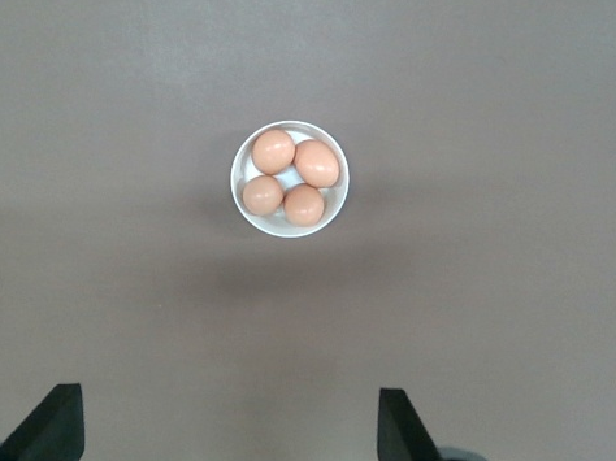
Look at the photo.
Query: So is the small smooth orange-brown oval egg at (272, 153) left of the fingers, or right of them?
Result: That's right.
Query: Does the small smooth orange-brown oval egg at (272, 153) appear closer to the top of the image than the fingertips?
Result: Yes.
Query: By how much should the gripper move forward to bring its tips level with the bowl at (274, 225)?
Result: About 36 centimetres.
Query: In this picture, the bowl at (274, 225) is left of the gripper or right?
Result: Right, as far as I can tell.
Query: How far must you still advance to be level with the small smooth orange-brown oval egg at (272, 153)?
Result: Around 35 centimetres to go.
